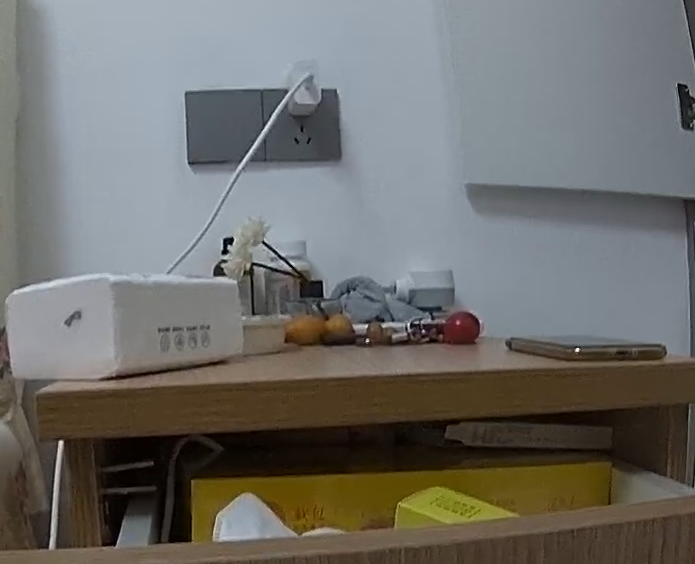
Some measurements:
* **distance camera to point 242,129:** 0.80m.
* **point 206,241 distance from viewpoint:** 0.79m.
* **point 109,502 z distance from camera:** 0.38m.
* **point 498,439 depth value:** 0.45m.
* **deeper of point 557,422 and point 325,489:** Point 557,422.
